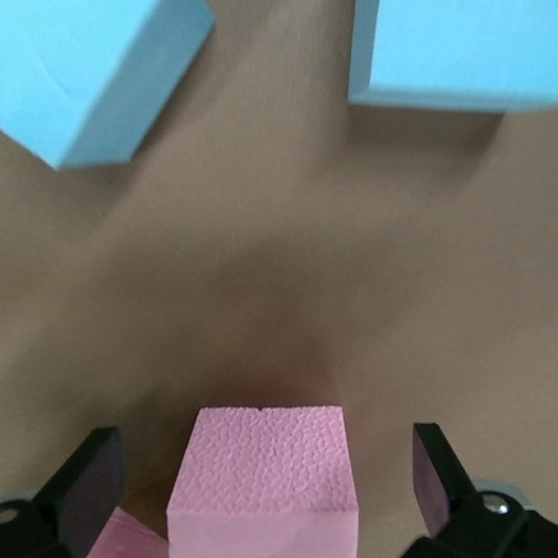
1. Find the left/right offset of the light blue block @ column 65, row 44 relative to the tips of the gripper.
4.7 centimetres to the left
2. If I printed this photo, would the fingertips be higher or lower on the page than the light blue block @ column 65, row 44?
lower
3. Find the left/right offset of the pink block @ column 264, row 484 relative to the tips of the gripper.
0.1 centimetres to the left
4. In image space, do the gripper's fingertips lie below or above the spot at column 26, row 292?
below
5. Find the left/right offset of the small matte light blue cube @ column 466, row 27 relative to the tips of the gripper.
5.2 centimetres to the right
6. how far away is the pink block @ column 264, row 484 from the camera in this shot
~16.4 centimetres
